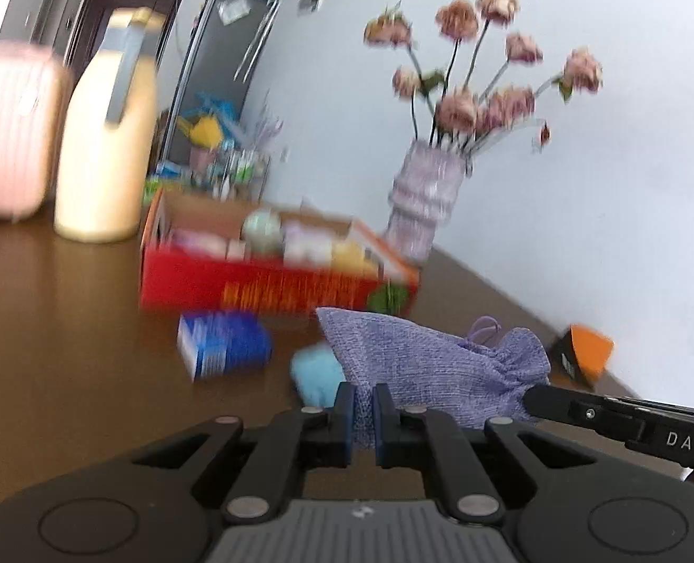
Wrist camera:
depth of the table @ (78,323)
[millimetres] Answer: 309 millimetres
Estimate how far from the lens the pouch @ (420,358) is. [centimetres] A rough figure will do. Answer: 17 centimetres
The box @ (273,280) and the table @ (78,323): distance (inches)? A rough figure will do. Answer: 8 inches
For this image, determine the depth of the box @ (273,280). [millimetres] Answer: 406 millimetres
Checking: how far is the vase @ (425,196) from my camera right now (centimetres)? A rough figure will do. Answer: 74 centimetres
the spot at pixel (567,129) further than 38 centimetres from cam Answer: Yes
